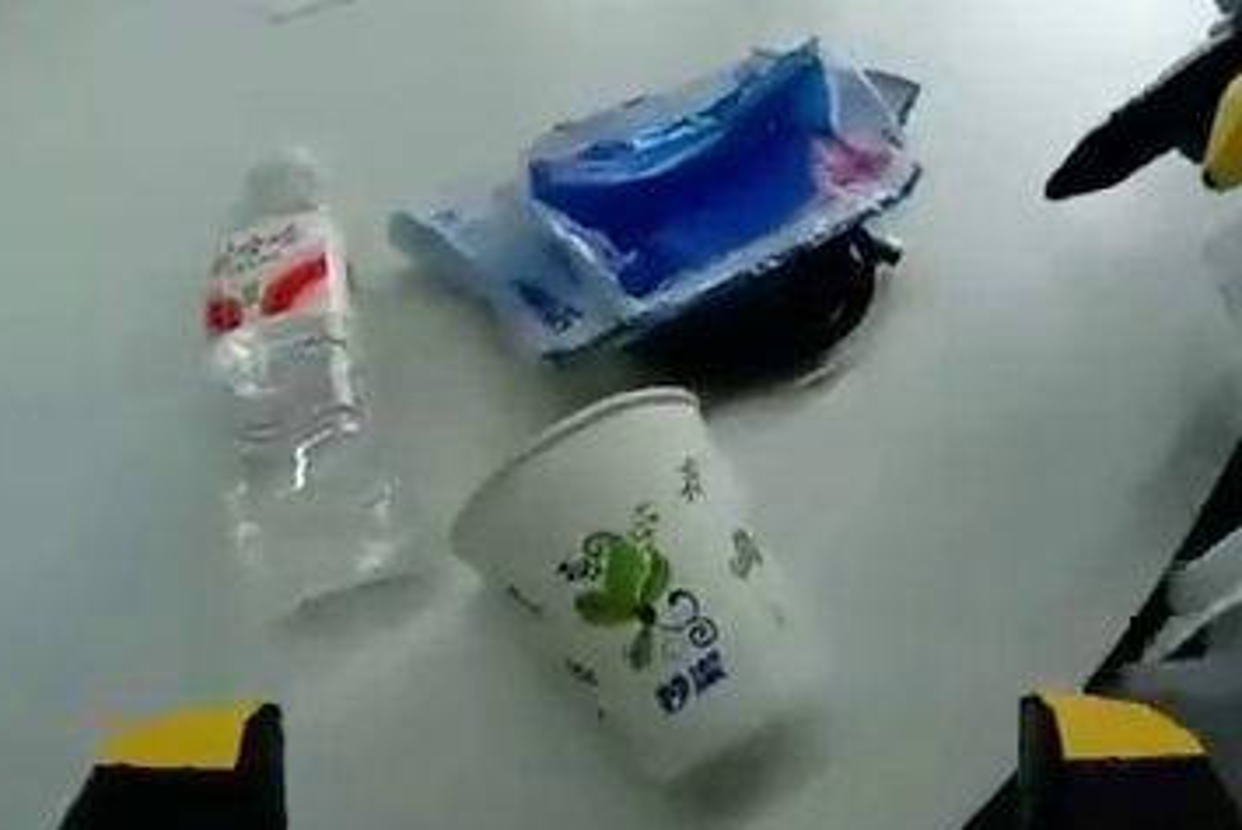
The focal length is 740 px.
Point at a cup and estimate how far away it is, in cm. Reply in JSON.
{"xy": [614, 534], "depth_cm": 15.8}
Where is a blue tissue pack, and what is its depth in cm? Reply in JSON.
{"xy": [662, 201], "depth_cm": 24.3}
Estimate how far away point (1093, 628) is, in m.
0.21
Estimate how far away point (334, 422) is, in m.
0.19
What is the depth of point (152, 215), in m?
0.30
